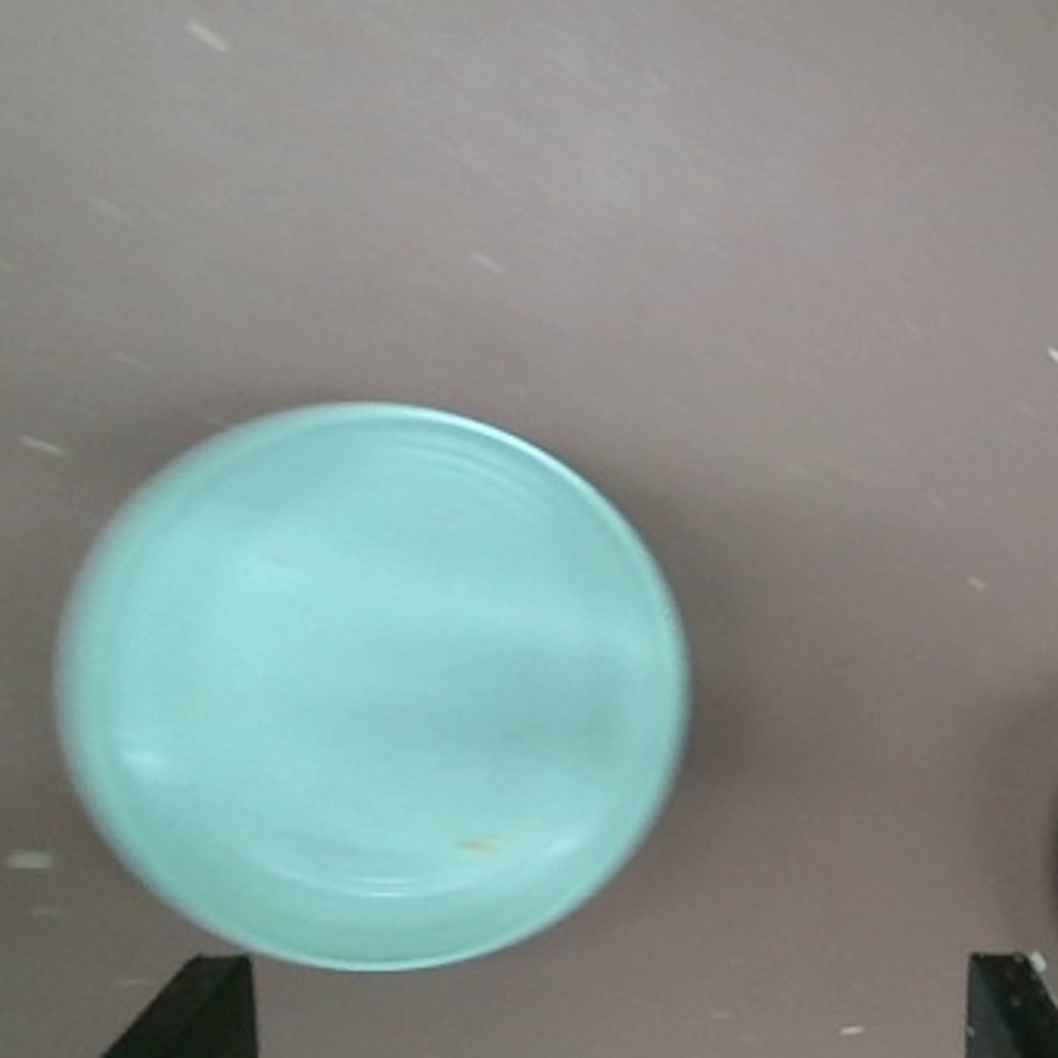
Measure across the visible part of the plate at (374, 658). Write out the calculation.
True size ≈ 20.0 cm
Edges: (371, 406), (371, 969)
Size in the image = 969 − 406 = 563 px
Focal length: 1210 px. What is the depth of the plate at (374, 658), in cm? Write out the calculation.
Depth = focal length × true size ÷ size in the image = 1210 × 20.0 ÷ 563 = 43.0 cm
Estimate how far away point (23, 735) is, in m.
0.409
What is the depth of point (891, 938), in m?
0.478
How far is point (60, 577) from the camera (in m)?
0.400
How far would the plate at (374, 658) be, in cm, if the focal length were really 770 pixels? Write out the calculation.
Depth = focal length × true size ÷ size in the image = 770 × 20.0 ÷ 563 = 27.4 cm
